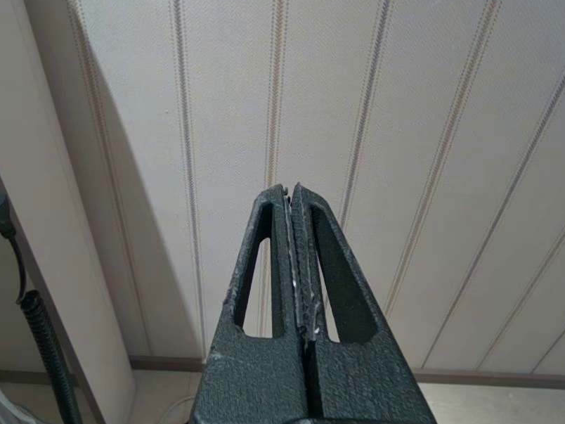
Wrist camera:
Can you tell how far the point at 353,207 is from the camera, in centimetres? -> Roughly 73.7 centimetres.
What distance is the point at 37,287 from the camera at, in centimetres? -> It's about 52.5 centimetres away.
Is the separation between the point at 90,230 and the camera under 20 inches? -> no
